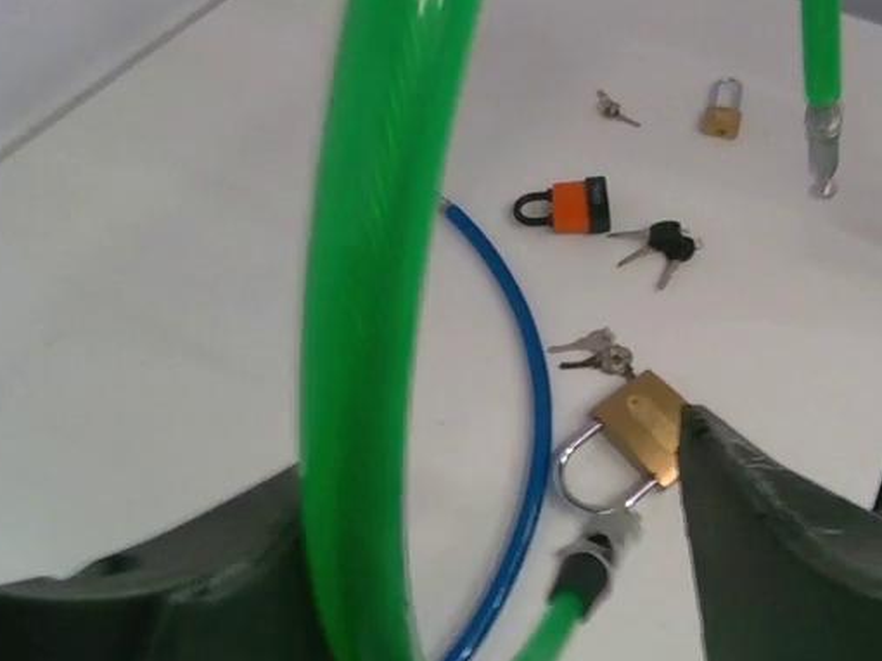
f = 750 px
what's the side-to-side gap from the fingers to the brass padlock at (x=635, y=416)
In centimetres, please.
right 5.8
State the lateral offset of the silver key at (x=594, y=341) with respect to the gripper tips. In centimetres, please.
right 3.6
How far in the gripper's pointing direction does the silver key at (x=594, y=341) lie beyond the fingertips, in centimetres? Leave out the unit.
23.7
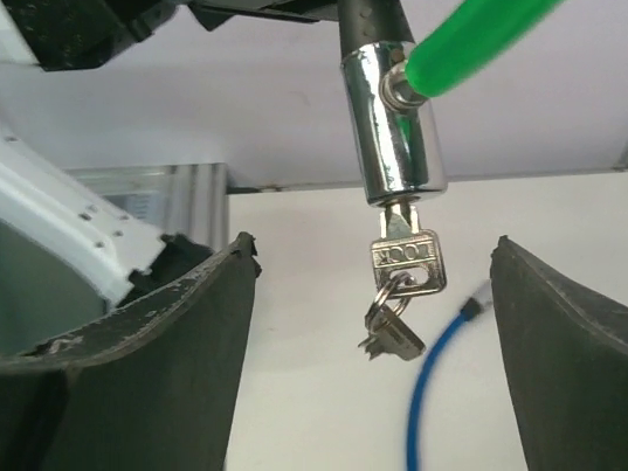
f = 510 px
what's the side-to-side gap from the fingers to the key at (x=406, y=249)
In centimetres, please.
right 0.8
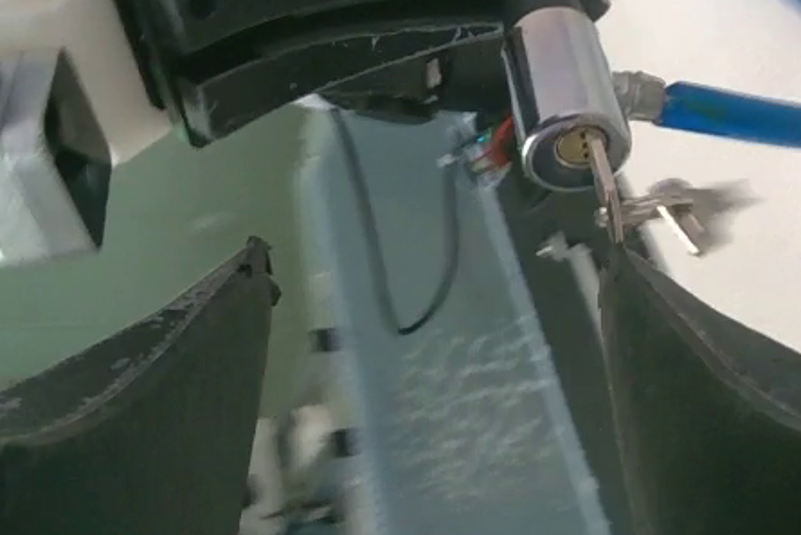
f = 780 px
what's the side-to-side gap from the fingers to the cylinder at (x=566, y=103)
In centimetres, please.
right 2.7
